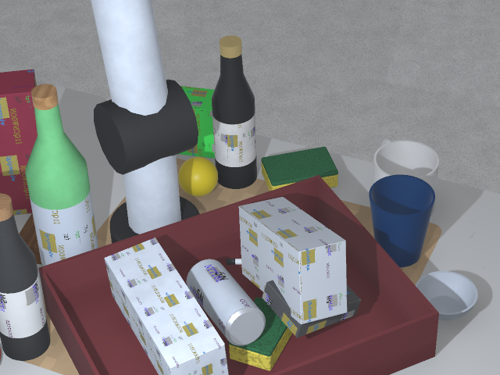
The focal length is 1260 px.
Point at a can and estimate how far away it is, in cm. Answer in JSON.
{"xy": [226, 302], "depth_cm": 151.1}
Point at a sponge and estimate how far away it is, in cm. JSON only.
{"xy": [299, 168], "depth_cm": 179.4}
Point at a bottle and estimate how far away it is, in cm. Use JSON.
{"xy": [58, 185], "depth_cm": 152.4}
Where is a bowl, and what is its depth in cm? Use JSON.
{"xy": [448, 293], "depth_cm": 161.8}
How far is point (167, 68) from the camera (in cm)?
351.0
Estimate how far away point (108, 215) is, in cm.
177.0
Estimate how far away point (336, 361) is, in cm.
145.8
